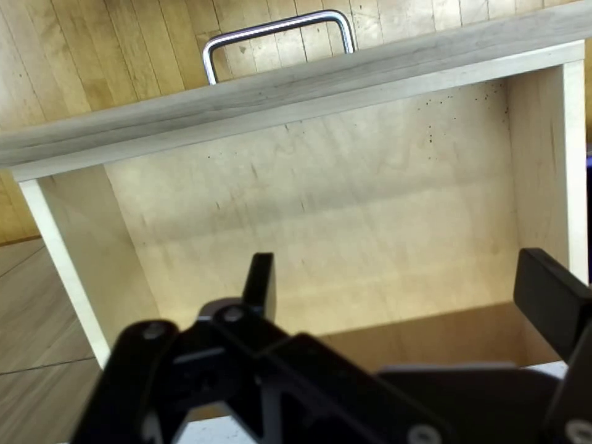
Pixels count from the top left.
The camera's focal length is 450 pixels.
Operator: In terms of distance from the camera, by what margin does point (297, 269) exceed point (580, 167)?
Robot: 5.3 inches
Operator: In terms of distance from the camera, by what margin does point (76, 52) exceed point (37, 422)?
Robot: 23.8 inches
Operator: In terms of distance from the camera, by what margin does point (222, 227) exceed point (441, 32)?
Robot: 6.3 inches
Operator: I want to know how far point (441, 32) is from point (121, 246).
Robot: 11.9 inches
